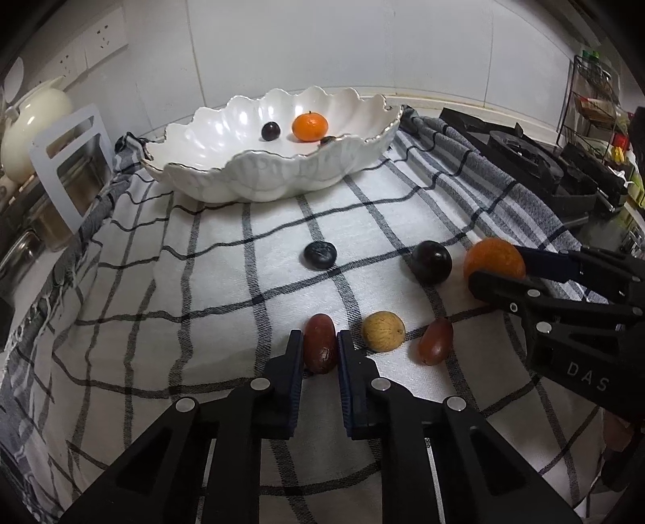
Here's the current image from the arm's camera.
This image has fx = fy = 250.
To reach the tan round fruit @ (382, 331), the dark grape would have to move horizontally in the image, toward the right.
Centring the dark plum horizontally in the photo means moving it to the left.
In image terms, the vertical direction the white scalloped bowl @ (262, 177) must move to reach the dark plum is down.
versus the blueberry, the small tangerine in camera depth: farther
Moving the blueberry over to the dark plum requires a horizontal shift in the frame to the right.
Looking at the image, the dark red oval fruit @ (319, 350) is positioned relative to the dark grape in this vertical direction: down.
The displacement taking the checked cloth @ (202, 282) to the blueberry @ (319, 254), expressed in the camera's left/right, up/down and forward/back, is 0.084 meters right, 0.019 meters up and 0.004 meters back.
